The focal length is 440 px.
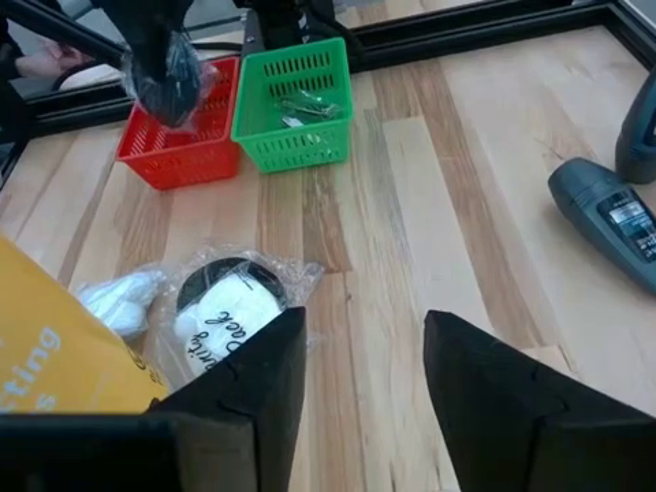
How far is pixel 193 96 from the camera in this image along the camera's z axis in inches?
15.79

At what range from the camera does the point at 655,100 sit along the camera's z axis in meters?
0.310

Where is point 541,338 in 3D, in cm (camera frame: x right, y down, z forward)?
(14.3, 6.2, 29.7)

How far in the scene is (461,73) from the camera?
0.501 m

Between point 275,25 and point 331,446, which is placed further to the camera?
point 275,25

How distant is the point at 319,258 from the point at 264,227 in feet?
0.219

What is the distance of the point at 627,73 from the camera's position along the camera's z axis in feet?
1.474

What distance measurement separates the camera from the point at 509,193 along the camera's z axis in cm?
38.0

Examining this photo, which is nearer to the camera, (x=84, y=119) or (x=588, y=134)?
(x=588, y=134)

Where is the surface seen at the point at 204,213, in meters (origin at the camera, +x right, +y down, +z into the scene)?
(-0.120, -0.031, 0.431)

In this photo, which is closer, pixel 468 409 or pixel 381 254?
pixel 468 409

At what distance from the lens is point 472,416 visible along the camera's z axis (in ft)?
0.257

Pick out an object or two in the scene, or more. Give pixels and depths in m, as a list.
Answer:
- wrapped black disc [167, 79]: 0.381 m

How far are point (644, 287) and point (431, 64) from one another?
0.342 meters

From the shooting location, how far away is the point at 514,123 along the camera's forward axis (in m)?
0.434

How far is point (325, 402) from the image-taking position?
297mm

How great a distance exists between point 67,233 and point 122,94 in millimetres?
235

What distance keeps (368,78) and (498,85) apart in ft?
0.480
